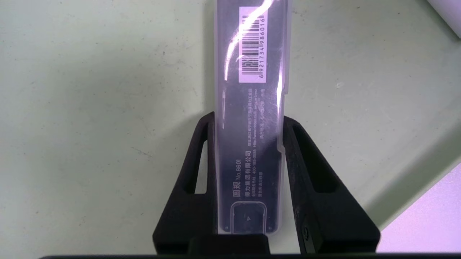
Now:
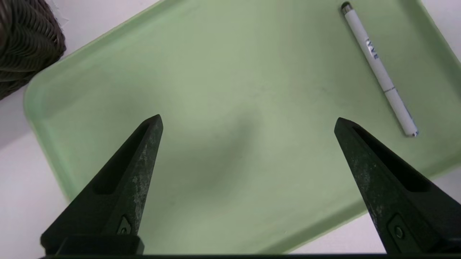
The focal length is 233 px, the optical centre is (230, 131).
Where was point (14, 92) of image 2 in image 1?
out of view
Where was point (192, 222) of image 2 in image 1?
out of view
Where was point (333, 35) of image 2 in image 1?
out of view
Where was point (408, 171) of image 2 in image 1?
on the gripper
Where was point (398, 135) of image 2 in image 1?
[446, 43]
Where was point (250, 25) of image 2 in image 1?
out of view
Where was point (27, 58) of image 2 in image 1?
out of view
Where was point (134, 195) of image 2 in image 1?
on the gripper
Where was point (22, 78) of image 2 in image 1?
out of view
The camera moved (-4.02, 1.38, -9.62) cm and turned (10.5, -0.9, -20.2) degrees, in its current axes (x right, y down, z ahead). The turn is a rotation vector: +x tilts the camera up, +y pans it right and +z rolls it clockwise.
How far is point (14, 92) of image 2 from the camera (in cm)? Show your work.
In image 1: out of view, so can't triangulate
Estimated depth ≈ 25.2 cm
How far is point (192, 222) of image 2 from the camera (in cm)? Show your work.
In image 1: out of view, so can't triangulate
Estimated depth ≈ 22.8 cm
